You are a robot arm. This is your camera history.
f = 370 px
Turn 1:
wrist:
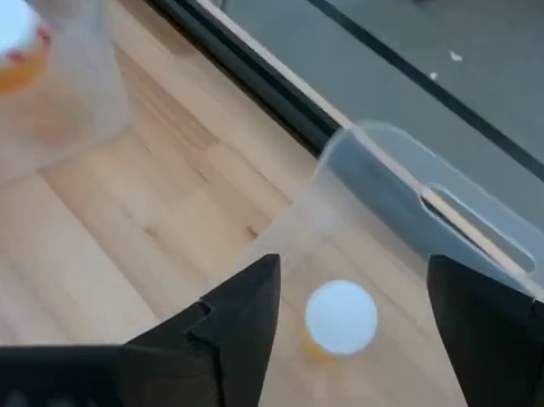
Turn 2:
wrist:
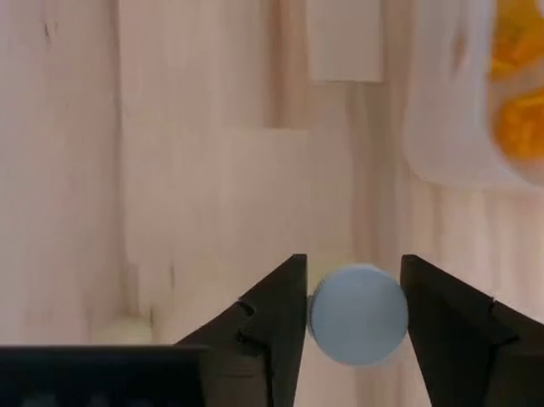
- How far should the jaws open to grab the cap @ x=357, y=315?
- 0.9 inches
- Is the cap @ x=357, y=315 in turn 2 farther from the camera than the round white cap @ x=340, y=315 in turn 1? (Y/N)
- N
